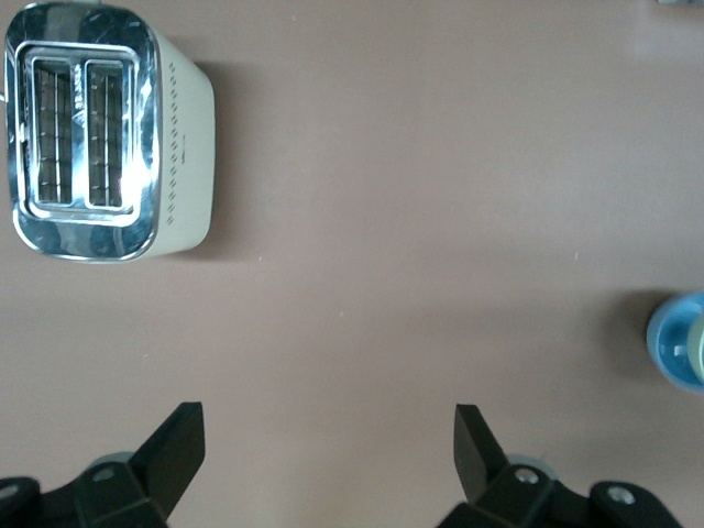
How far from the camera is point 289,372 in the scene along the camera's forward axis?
61.9cm

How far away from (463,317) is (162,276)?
433 mm

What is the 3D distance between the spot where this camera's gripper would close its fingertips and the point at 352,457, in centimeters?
51.6

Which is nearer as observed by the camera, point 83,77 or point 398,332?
point 83,77

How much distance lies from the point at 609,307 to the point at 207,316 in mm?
573

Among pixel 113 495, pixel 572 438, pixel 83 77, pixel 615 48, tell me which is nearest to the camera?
pixel 113 495

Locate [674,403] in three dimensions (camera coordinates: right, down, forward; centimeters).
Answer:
(46.3, 19.5, 61.2)

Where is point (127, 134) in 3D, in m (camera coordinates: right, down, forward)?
(-0.227, -0.133, 0.421)

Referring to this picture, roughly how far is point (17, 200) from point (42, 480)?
468mm

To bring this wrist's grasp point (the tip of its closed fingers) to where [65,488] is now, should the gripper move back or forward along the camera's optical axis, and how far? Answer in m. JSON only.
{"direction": "back", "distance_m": 0.056}

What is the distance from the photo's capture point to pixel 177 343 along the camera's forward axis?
24.32 inches

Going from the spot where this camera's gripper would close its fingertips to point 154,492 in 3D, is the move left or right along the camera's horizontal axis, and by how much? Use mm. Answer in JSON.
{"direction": "left", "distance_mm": 45}

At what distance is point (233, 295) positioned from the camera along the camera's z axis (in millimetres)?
608

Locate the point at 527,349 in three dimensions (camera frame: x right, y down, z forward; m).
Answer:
(0.246, 0.115, 0.608)

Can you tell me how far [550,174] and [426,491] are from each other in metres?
0.49

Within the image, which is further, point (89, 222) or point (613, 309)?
point (613, 309)

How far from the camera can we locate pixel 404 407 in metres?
0.62

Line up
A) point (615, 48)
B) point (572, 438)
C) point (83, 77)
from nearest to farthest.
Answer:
1. point (83, 77)
2. point (615, 48)
3. point (572, 438)

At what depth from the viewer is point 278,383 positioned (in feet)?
2.04

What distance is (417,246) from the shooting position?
594 mm

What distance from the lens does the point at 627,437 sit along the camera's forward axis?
0.62m

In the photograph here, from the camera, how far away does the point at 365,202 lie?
0.59 metres

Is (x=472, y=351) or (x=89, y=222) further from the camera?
(x=472, y=351)

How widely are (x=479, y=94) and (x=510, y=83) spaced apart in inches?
1.76

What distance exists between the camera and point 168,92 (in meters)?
0.43

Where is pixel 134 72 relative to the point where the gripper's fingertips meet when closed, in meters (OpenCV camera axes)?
(-0.204, -0.253, 0.245)

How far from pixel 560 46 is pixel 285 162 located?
0.40 meters
